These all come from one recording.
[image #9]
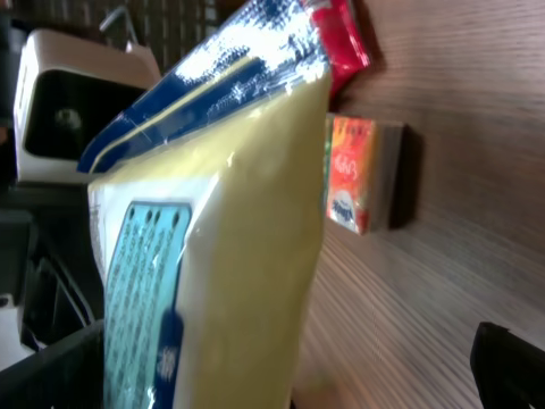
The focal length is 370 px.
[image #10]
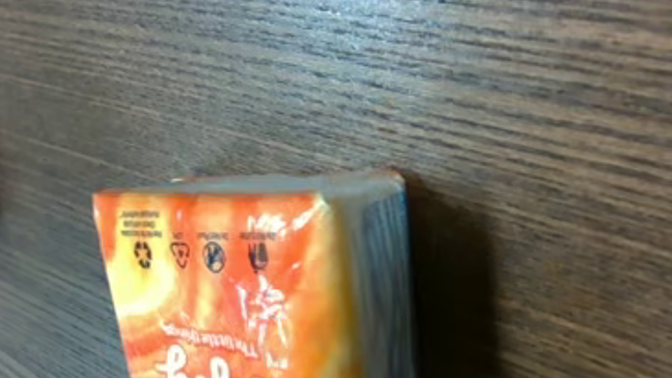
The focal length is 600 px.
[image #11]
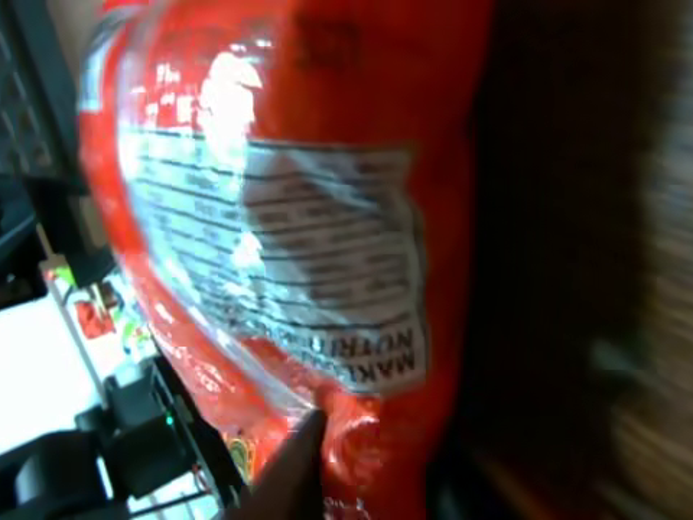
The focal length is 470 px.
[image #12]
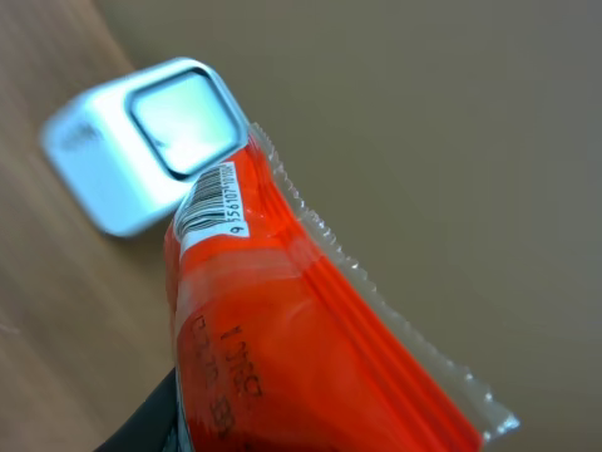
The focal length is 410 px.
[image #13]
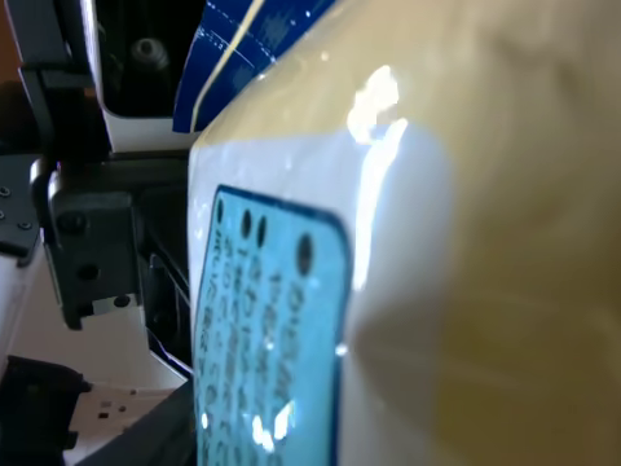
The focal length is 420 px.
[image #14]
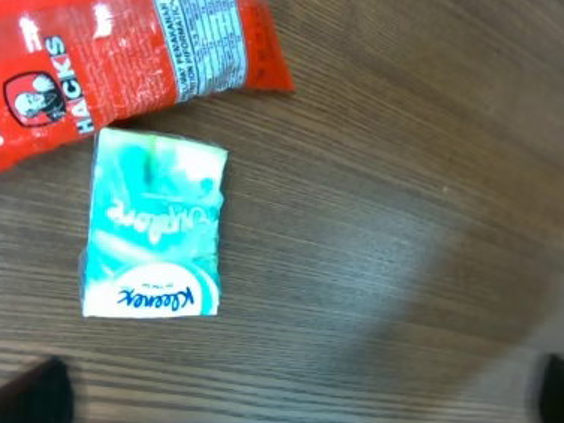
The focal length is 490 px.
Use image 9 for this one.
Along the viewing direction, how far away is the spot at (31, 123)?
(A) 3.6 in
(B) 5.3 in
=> B
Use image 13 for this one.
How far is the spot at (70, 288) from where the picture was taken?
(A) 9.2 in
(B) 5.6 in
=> B
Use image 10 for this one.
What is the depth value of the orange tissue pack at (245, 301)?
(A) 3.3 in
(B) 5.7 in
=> A
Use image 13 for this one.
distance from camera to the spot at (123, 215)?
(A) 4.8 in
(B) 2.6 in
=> A
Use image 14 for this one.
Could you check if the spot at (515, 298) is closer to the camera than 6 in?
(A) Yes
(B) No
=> B
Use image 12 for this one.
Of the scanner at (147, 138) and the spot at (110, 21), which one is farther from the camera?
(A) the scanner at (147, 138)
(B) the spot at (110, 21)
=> B
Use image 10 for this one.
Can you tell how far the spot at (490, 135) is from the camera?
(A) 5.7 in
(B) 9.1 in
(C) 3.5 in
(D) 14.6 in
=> C
